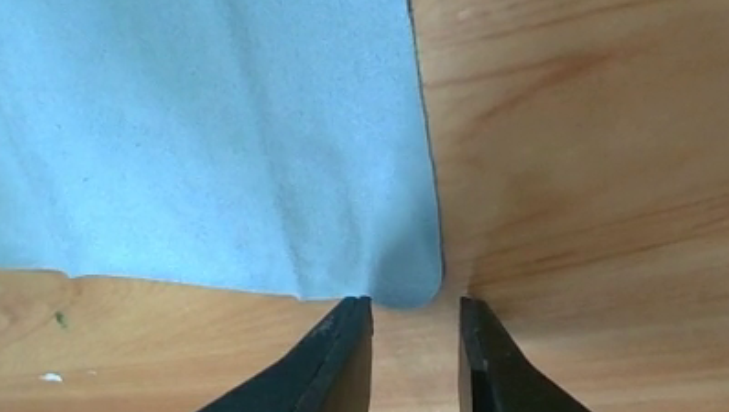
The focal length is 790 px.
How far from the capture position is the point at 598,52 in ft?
0.370

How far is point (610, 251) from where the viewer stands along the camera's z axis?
0.130m

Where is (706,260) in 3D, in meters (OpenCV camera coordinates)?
(0.056, 0.009, 0.124)

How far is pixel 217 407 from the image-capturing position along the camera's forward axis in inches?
3.72

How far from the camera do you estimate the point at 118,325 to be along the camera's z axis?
19.2 centimetres

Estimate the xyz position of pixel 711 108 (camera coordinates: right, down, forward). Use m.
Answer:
(0.051, -0.014, 0.111)

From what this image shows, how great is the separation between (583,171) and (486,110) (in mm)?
18

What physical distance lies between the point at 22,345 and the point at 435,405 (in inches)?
4.42

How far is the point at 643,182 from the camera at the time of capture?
0.121m

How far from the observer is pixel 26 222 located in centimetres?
18.3

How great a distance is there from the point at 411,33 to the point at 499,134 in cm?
2.1

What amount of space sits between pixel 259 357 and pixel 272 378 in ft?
0.254

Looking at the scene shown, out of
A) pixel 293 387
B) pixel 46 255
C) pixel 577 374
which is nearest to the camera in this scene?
pixel 293 387

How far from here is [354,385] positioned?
4.86 inches

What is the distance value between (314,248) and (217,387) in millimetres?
57

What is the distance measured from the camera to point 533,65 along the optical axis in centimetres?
11.8

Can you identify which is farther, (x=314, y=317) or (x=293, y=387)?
(x=314, y=317)

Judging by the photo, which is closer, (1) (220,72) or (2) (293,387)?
(2) (293,387)

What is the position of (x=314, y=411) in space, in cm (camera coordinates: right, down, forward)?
(-0.6, 2.4, 9.2)

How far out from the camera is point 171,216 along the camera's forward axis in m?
0.164

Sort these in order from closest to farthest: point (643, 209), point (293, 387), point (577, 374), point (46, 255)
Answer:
1. point (293, 387)
2. point (643, 209)
3. point (577, 374)
4. point (46, 255)

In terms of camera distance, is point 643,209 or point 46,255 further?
point 46,255
